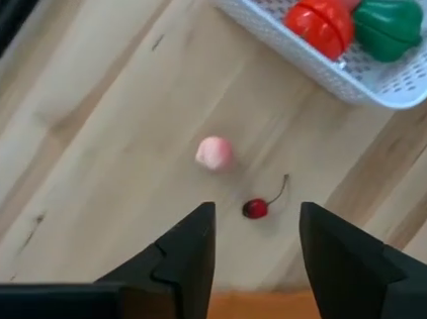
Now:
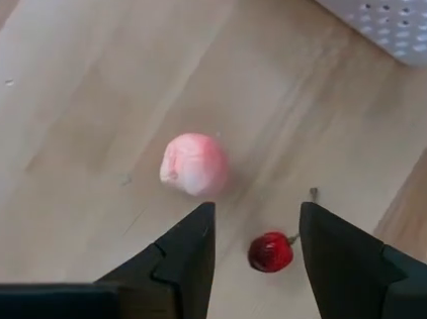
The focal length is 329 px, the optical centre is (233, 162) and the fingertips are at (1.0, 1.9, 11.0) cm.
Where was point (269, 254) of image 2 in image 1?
[253, 208]
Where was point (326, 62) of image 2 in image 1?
[297, 100]
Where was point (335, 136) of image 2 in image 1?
[301, 144]
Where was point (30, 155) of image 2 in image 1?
[126, 143]
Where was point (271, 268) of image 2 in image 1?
[254, 216]
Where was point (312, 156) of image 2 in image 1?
[286, 155]
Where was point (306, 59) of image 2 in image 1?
[285, 97]
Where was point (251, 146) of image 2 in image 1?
[249, 147]
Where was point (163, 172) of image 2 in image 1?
[197, 157]
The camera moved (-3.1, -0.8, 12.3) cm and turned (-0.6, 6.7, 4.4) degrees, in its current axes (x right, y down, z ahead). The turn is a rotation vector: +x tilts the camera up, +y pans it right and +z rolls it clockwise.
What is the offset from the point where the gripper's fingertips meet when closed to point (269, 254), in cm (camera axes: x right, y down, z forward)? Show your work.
In image 1: (253, 208)
Lens distortion: small
With the camera's turn undone = (253, 208) rotated by (0.6, -6.7, -4.4) degrees = (218, 204)
Parallax in x = 218 - 269 = -51 px
Pixels from centre = 218 - 233 = -15 px
Depth = (focal length · move right - pixels from centre · move ahead) / parallax = (329 · (-3.1) - (-15) · 12.3) / (-51) = (-1019.9 - (-184.5)) / (-51) = -835.4 / (-51) = 16.4 cm
Right of the camera = (x - centre x) · depth / focal length = (269 - 233) · 16.4 / 329 = 1.8 cm
Down from the camera = (y - centre y) · depth / focal length = (254 - 162) · 16.4 / 329 = 4.6 cm
Offset = (right, down, depth) - fingertips = (1.8, 4.6, 16.4) - (1.0, 1.9, 11.0) = (0.8, 2.7, 5.4) cm
Between the fingers? no
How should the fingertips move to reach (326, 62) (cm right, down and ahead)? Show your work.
In image 1: (297, 100)
Lens distortion: small
With the camera's turn undone = (297, 100) rotated by (0.6, -6.7, -4.4) degrees = (253, 94)
Parallax in x = 253 - 326 = -73 px
Pixels from centre = 253 - 233 = 20 px
Depth = (focal length · move right - pixels from centre · move ahead) / parallax = (329 · (-3.1) - 20 · 12.3) / (-73) = (-1019.9 - 246) / (-73) = -1265.9 / (-73) = 17.3 cm
Right of the camera = (x - centre x) · depth / focal length = (326 - 233) · 17.3 / 329 = 4.9 cm
Down from the camera = (y - centre y) · depth / focal length = (62 - 162) · 17.3 / 329 = -5.3 cm
Offset = (right, down, depth) - fingertips = (4.9, -5.3, 17.3) - (1.0, 1.9, 11.0) = (3.9, -7.2, 6.3) cm
Between the fingers? no
